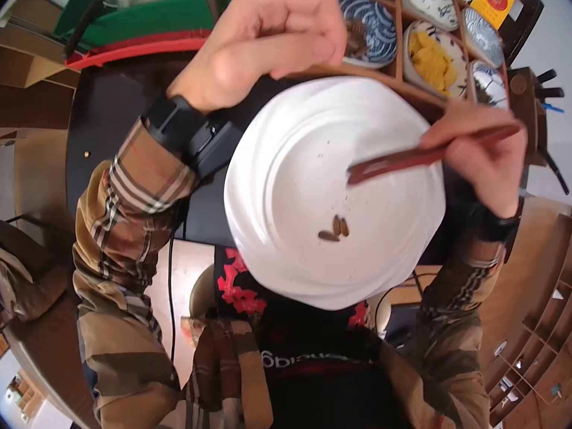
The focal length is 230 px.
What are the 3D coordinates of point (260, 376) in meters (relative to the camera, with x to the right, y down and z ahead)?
(-0.028, 0.174, 0.201)

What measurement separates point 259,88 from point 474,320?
0.41 metres

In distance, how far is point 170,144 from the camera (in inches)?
5.84

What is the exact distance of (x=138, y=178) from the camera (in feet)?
0.49

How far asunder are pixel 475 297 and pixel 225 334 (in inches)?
14.01

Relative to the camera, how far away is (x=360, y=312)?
1.365 feet

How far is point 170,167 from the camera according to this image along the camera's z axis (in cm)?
15.6

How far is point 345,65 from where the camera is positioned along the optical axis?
164mm

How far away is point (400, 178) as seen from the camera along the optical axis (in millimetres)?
212

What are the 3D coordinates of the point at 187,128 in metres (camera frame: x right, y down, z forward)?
(-0.074, -0.064, 0.152)

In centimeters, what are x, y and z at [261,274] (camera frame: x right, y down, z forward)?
(-2.2, 5.3, 20.0)

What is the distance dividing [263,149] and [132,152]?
10.5 centimetres

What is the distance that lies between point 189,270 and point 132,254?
935 millimetres

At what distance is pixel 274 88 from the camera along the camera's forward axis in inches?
6.30

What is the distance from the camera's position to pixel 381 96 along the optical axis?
17.2 centimetres

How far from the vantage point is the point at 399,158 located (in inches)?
5.94
